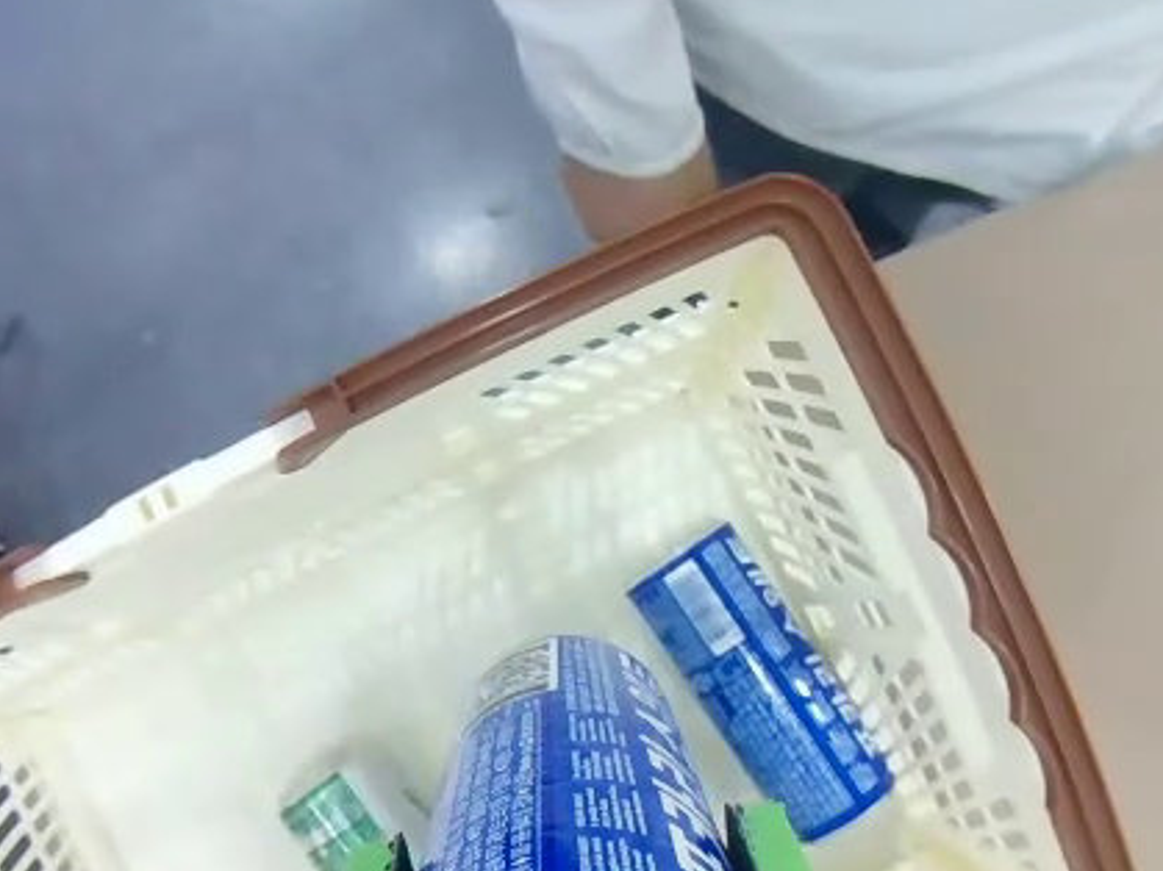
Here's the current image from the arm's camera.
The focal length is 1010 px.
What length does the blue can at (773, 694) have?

Somewhere around 12.4 centimeters.

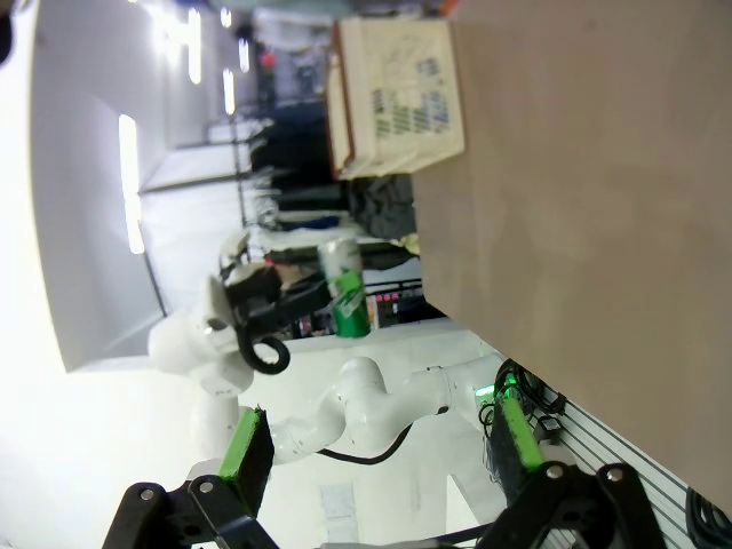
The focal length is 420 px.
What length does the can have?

Somewhere around 13.2 centimeters.

